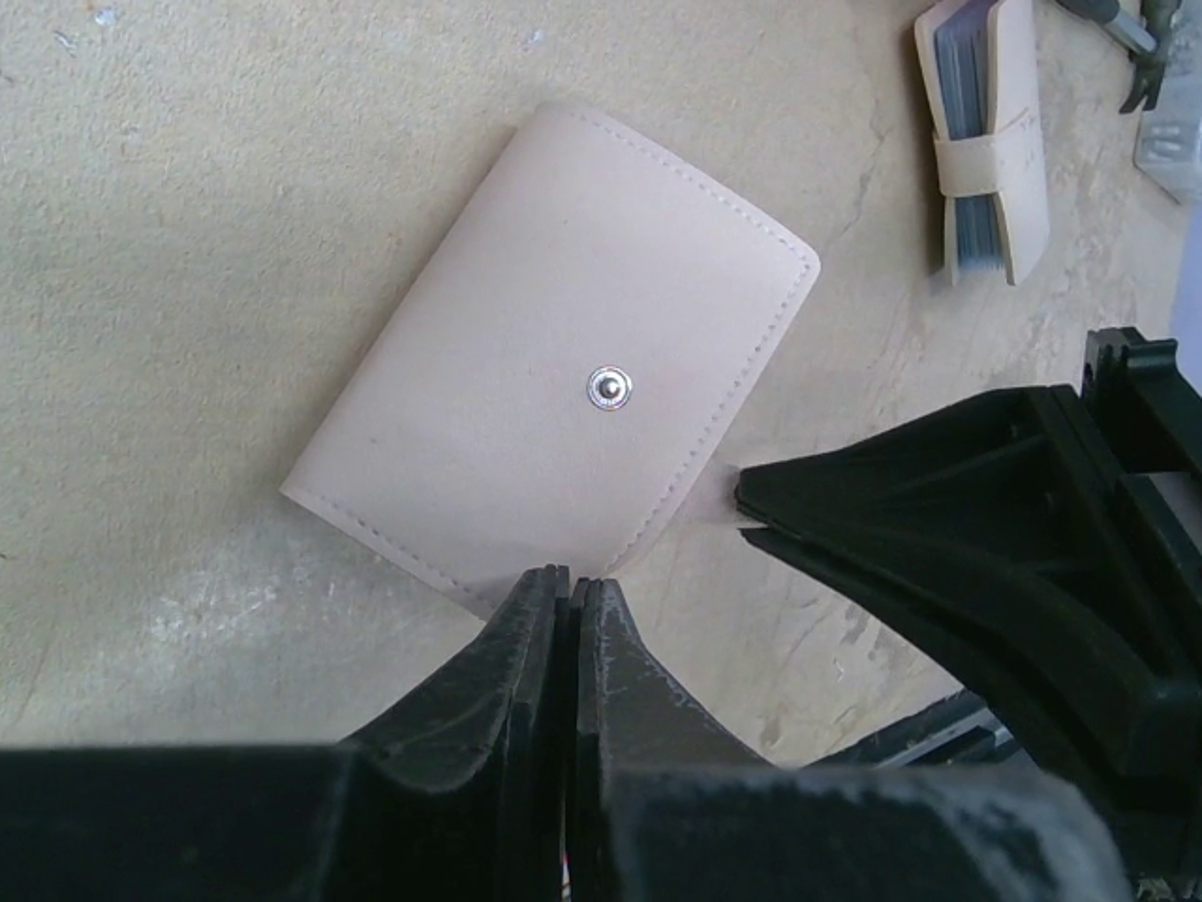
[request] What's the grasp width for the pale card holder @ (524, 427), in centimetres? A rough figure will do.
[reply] About 7 centimetres across.
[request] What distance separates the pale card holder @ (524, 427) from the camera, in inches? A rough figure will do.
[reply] Roughly 6 inches from the viewpoint.
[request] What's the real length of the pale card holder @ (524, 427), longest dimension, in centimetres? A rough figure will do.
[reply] It measures roughly 10 centimetres.
